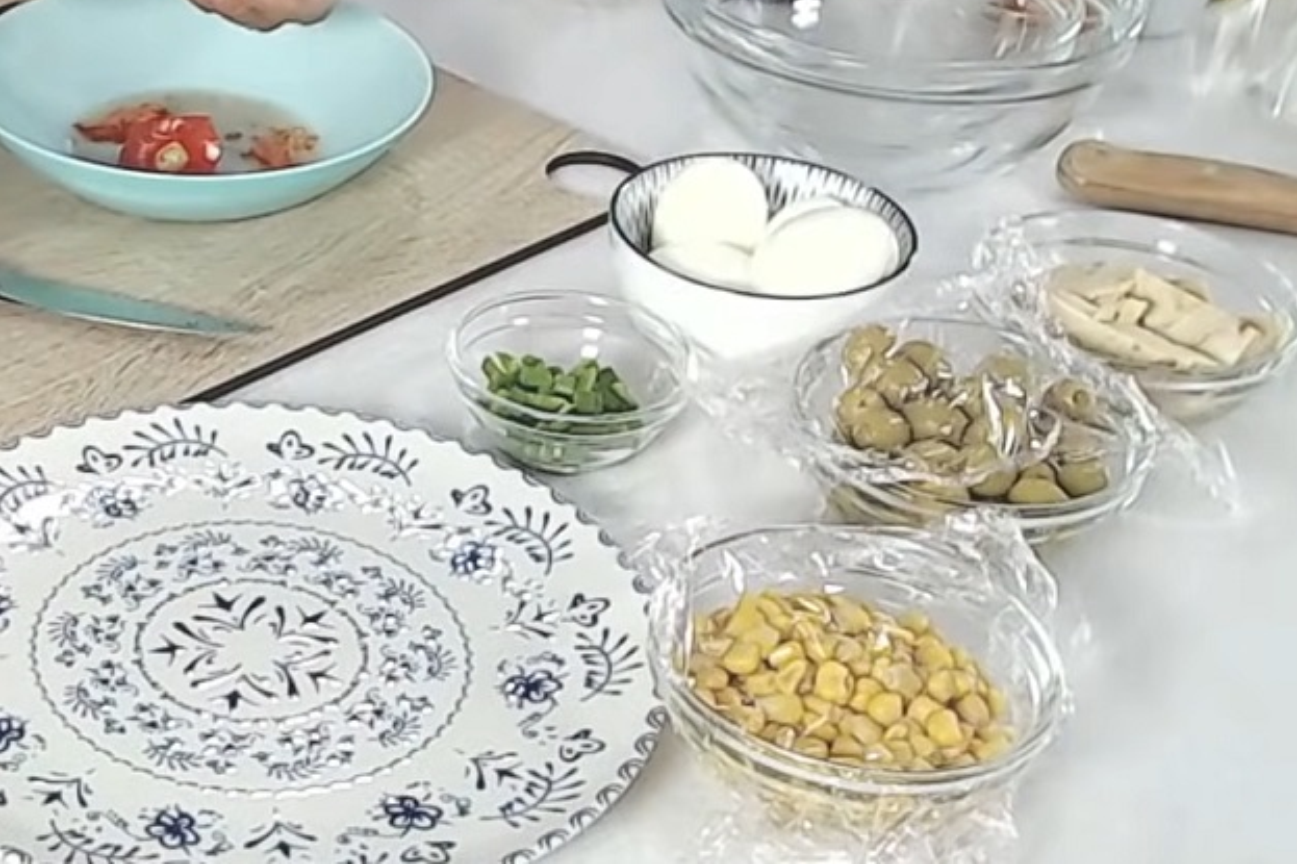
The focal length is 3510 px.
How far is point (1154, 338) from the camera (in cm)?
145.0
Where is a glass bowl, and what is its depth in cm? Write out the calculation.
Position in the image: (894, 34)
Endpoints: (665, 1), (1127, 59)
Size in pixels = √((1127 - 665)² + (59 - 1)²) = 466 px
Real size ≈ 22.2 cm
Distance = focal length · real size / size in pixels = 3510 · 22.2 / 466 = 167.2 cm
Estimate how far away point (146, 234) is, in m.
1.50
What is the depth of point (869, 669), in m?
1.23
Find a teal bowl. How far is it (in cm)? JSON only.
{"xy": [205, 59], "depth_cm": 162.4}
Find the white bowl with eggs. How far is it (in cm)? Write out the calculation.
Position in the image: (754, 248)
Endpoints: (613, 240), (912, 257)
Size in pixels = √((912 - 613)² + (257 - 240)²) = 299 px
Real size ≈ 12.5 cm
Distance = focal length · real size / size in pixels = 3510 · 12.5 / 299 = 146.7 cm
